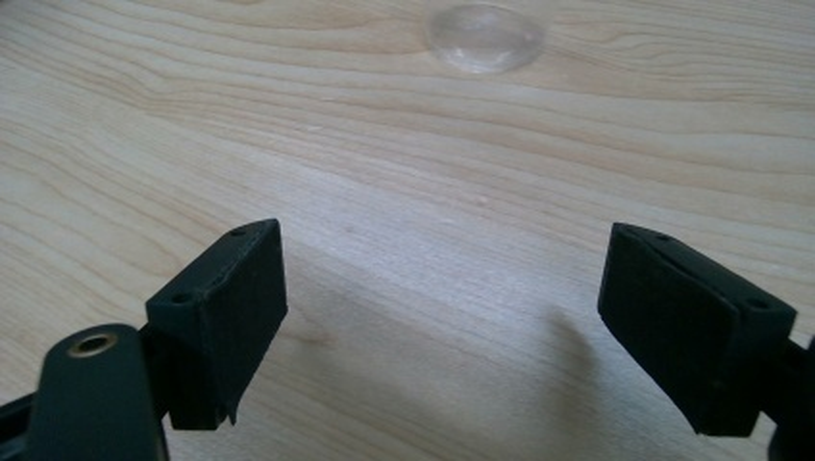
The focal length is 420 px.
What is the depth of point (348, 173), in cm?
13.7
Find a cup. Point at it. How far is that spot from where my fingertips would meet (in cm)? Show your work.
Where the fingertips would meet: pixel (439, 254), depth ≈ 11.2 cm
Cup: pixel (485, 33), depth ≈ 17.4 cm
Forward = object depth - fingertip depth = 17.4 - 11.2 = 6.2 cm
Right of the fingertips ≈ 2.4 cm
Down from the fingertips ≈ -8.9 cm
Straight-line distance = sqrt(forward^2 + right^2 + down^2) = sqrt(6.2^2 + 2.4^2 + (-8.9)^2) = 11.1 cm
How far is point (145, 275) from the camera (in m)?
0.120
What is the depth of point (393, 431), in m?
0.098
